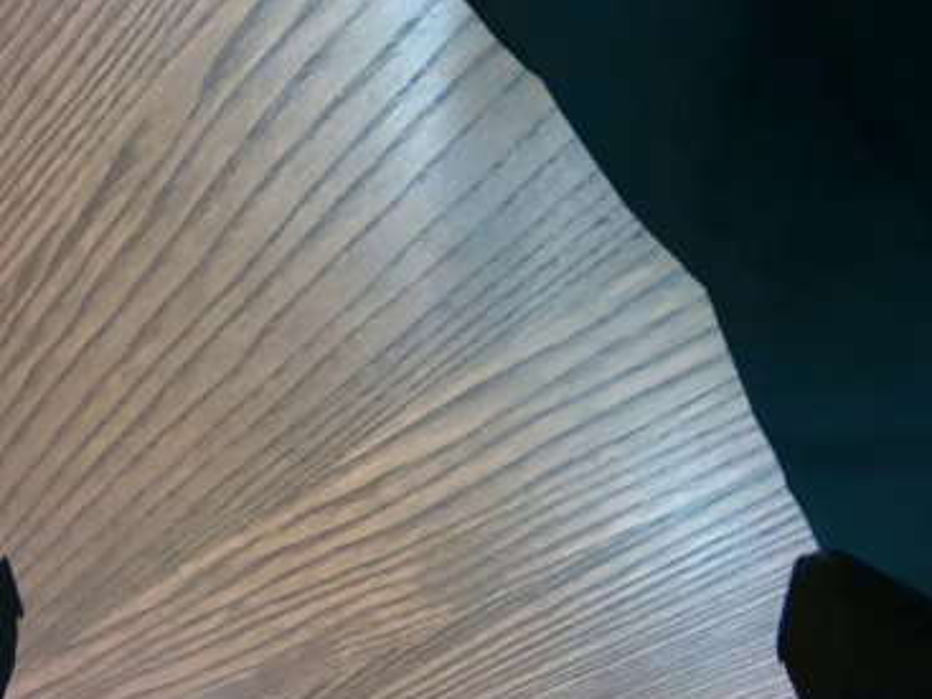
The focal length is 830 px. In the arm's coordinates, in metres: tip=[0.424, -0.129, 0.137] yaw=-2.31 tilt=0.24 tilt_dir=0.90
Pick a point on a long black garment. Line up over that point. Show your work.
Long black garment: at (867, 36)
Spot straight below the gripper: (530, 196)
Offset right in the image ≈ 0.067 m
Offset up in the image ≈ 0.048 m
Image right, in the arm's axes = (cos(yaw), sin(yaw)) = (cos(-2.31), sin(-2.31)) = (-0.674, -0.739)
Image up, in the arm's axes = (-sin(yaw), cos(yaw)) = (0.739, -0.674)
Move = offset right · image right + offset up · image up = 0.067 · (-0.674, -0.739) + 0.048 · (0.739, -0.674) = (-0.010, -0.082) m
New position = tip + move = (0.424, -0.129) + (-0.010, -0.082) = (0.414, -0.211) m
Distance to move = √((-0.010)² + (-0.082)²) = 0.083 m
Lined up before the move (within 0.02 m)? 0.083 ≥ 0.02, so no
